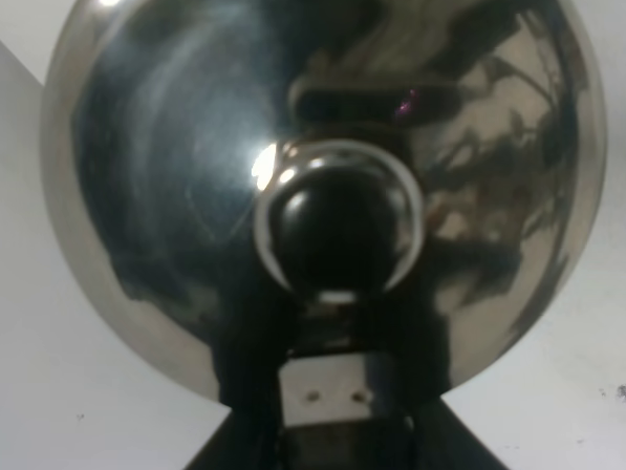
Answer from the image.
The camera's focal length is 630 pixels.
The spot at (x=423, y=428) appears at a camera distance of 9.7 cm.
The photo places the spot at (x=189, y=450) at a depth of 41.3 cm.
The estimated depth of the spot at (x=256, y=430) from the camera is 9.5 cm.
Along the camera's viewing axis, the spot at (x=232, y=440) is 9.2 cm out.
The vector from the spot at (x=232, y=440) to the spot at (x=189, y=450) has a length of 34.5 cm.
